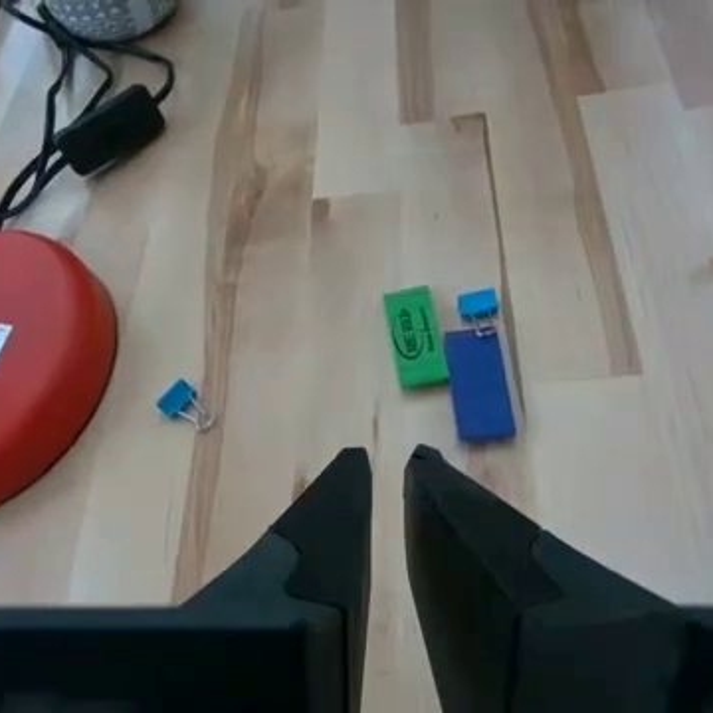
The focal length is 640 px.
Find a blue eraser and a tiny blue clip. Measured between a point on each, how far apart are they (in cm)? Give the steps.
Blue eraser: pixel (472, 349), depth ≈ 24.8 cm
Tiny blue clip: pixel (177, 403), depth ≈ 26.9 cm
Difference across the image ≈ 12.1 cm
Depth difference = 26.9 - 24.8 = 2.1 cm
Total distance = √(difference across the image² + depth difference²) = √(12.1² + 2.1²) = 12.3 cm
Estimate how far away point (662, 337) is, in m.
0.24
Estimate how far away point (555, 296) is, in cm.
25.9
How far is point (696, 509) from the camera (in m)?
0.21
